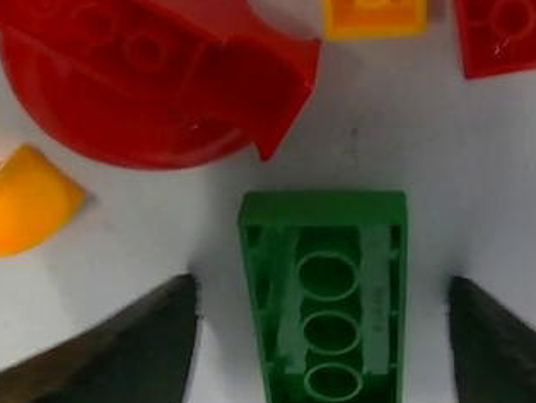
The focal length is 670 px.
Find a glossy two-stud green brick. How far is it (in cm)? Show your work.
Location: (325, 251)
Edge pixels: (253, 310), (403, 310)
Apparent span = 403 − 253 = 150 px
Physical span ≈ 3.1 cm
Depth = focal length × physical span ÷ apparent span = 670 × 3.1 ÷ 150 = 13.8 cm
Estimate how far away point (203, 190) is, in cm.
13.6
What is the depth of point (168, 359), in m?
0.12
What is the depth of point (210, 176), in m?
0.13
